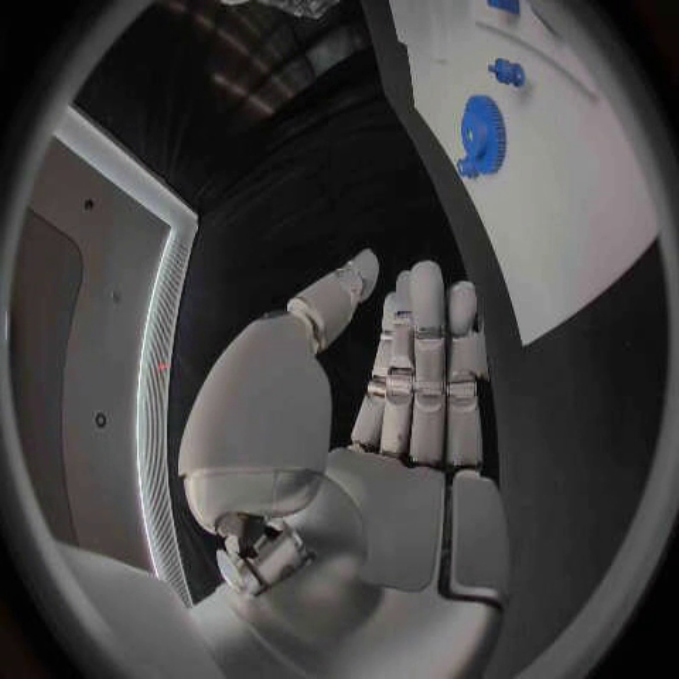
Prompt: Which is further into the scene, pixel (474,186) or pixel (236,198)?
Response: pixel (236,198)

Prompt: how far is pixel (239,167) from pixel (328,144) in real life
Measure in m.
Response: approximately 0.88 m

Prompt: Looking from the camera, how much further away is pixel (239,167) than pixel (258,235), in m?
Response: approximately 0.20 m

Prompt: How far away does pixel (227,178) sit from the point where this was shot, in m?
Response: approximately 1.34 m

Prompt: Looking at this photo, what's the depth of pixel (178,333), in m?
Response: approximately 1.36 m

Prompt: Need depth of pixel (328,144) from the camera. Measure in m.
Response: approximately 0.97 m

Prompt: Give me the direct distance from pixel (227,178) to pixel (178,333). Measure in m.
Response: approximately 1.20 m

